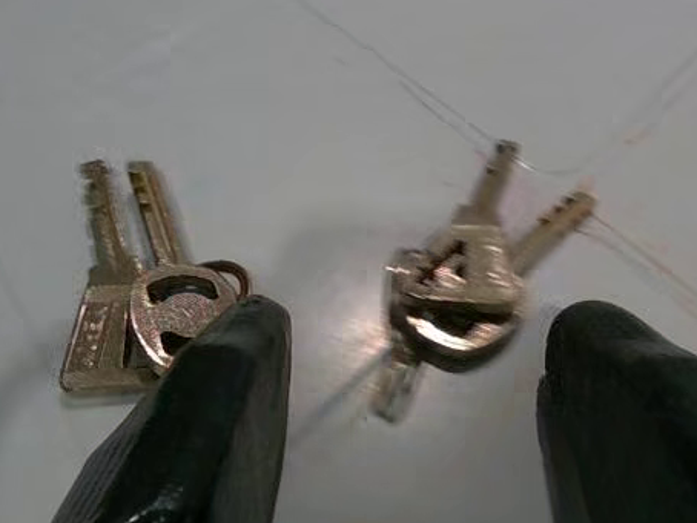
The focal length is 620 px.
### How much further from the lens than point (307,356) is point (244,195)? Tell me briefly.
About 2.4 cm further away.

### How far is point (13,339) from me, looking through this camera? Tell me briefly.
Close to 10.8 cm.

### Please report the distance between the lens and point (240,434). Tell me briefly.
Close to 7.0 cm.

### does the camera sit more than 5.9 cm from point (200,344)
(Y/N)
Y

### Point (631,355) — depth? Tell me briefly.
About 8.1 cm from the camera.

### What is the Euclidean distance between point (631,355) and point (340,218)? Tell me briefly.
6.4 cm or so.

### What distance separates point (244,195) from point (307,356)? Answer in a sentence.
It comes to 4.1 cm.

